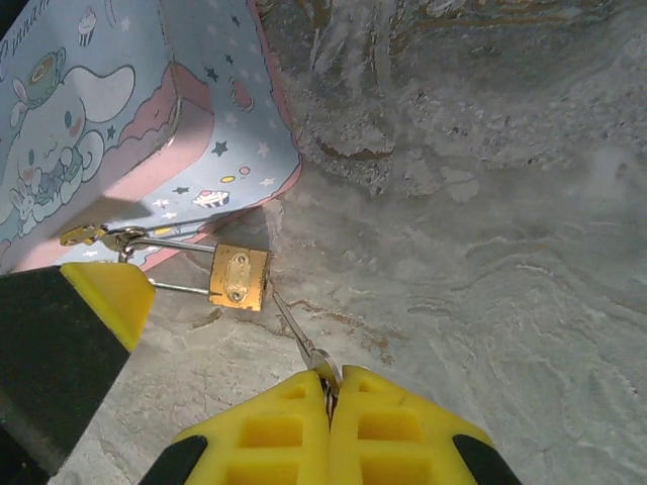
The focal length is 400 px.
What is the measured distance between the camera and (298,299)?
0.19 meters

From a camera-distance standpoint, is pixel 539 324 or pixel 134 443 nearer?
pixel 539 324

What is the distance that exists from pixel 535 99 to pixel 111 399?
29.1cm

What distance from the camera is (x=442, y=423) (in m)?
0.07

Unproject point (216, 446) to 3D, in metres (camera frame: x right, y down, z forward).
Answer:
(-0.017, 0.032, 0.061)

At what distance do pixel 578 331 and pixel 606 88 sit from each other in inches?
3.18

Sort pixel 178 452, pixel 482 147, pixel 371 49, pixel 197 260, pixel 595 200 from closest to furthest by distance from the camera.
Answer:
pixel 178 452, pixel 595 200, pixel 482 147, pixel 371 49, pixel 197 260

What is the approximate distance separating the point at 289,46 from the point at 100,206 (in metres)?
0.12

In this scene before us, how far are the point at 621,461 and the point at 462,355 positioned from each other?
0.05 meters

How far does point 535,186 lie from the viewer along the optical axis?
0.453ft

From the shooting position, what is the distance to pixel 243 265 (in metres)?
0.19

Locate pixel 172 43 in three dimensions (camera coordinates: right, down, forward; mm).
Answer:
(-47, -61, 120)

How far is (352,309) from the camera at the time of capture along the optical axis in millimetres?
172

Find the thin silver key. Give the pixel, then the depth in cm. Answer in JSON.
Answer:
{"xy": [295, 327], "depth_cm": 18.3}

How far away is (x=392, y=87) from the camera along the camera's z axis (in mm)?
171

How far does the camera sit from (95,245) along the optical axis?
18.1 cm

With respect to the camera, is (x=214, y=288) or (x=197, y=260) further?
(x=197, y=260)

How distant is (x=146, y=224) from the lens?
175 mm
